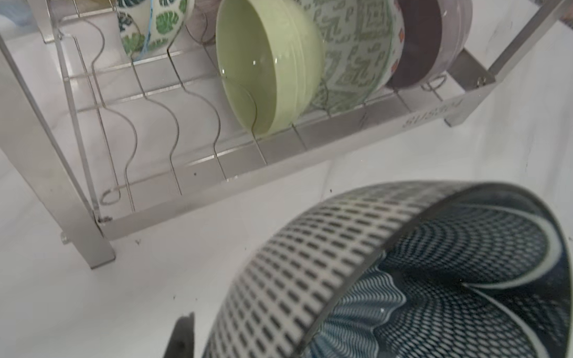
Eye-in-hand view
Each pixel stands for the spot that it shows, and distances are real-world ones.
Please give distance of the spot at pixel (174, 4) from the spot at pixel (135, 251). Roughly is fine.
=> roughly 202 mm
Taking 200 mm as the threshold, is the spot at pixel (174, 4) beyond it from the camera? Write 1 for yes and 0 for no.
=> 1
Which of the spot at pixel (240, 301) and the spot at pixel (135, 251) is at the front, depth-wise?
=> The closer one is the spot at pixel (240, 301).
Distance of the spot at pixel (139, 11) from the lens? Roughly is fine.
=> Close to 349 mm.
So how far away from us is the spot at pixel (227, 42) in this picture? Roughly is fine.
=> About 313 mm from the camera.
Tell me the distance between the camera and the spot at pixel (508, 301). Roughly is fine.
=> Close to 136 mm.
